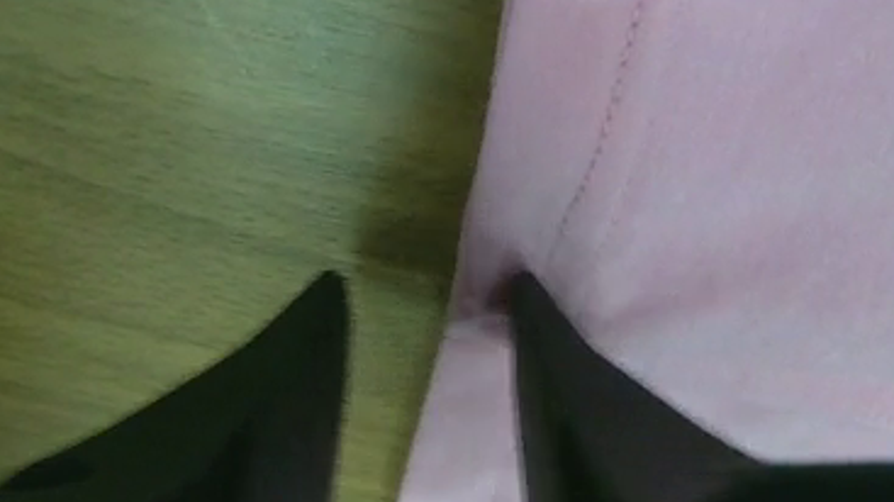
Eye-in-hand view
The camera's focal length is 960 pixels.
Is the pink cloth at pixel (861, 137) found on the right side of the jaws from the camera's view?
yes
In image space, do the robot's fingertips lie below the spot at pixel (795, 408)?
No.
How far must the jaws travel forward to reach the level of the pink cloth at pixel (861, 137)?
The pink cloth at pixel (861, 137): 0.8cm.
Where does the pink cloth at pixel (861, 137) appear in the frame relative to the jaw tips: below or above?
The pink cloth at pixel (861, 137) appears above the jaw tips in the frame.
